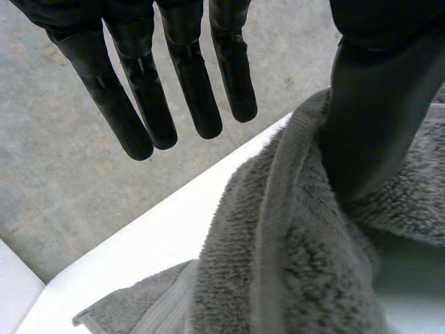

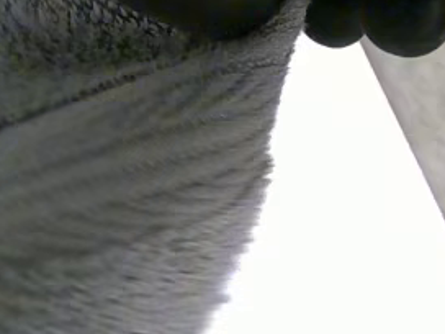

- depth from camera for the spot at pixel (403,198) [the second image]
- 0.617 meters.
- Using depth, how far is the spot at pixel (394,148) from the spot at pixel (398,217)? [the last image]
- About 0.082 meters, straight-line.
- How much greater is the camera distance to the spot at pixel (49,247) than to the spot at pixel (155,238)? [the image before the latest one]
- 0.141 meters behind.
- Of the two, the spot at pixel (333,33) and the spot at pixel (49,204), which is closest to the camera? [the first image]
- The spot at pixel (49,204) is closest.
